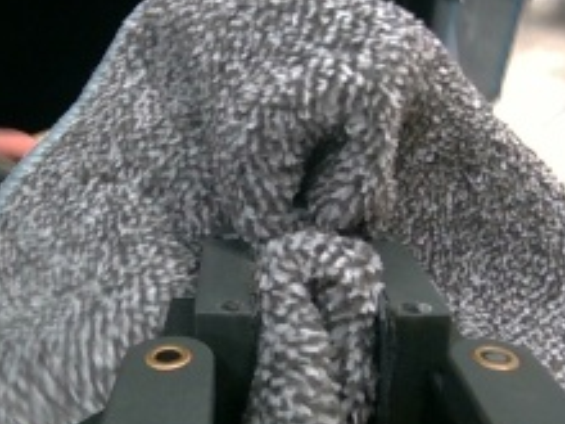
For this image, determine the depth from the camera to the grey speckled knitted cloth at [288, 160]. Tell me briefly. Roughly 3.6 in from the viewpoint.
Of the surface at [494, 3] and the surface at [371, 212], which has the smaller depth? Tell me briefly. The surface at [371, 212].
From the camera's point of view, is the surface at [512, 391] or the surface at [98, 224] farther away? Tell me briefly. Farther: the surface at [98, 224]
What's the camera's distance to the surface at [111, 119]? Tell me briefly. It's 4.3 in away.
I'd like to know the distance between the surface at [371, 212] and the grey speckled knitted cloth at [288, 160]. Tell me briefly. Close to 0.7 in.
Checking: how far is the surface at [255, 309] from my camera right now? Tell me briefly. Its depth is about 3.1 in.
